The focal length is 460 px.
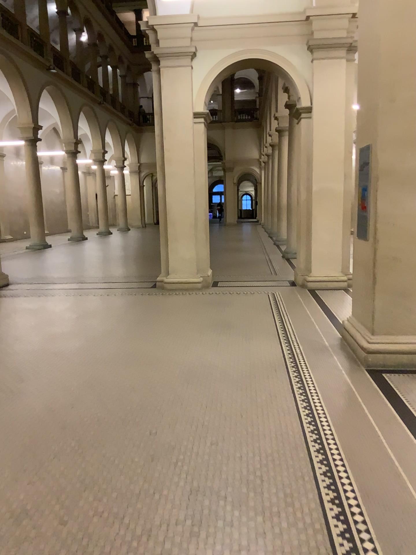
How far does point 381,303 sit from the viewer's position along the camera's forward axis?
14.1ft

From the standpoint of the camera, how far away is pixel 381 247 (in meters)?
4.24

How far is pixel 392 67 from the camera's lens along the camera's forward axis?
4023 mm

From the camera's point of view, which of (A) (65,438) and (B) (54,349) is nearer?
(A) (65,438)

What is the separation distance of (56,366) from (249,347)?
1962mm

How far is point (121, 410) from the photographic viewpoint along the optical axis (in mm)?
3535

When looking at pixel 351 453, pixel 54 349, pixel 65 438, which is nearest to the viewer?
pixel 351 453

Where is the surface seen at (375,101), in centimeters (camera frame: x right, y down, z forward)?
(156, -158, 429)

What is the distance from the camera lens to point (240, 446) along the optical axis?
9.77 ft

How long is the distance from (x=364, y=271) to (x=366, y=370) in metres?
0.92

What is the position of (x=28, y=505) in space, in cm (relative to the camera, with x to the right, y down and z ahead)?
(-94, 123, 243)

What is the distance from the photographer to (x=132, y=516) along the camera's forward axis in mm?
2340

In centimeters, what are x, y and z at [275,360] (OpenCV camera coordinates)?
(67, 87, 453)

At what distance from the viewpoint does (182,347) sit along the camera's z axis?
4.94 m

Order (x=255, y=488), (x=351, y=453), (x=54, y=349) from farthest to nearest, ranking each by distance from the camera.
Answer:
1. (x=54, y=349)
2. (x=351, y=453)
3. (x=255, y=488)

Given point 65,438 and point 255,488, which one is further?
point 65,438

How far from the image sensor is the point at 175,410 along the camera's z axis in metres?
3.53

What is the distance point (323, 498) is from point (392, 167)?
2.86 metres

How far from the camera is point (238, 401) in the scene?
3.66 meters

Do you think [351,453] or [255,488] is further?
[351,453]

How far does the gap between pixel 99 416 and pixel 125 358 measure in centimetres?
123

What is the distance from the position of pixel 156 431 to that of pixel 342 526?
141cm

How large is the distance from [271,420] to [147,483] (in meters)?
1.08
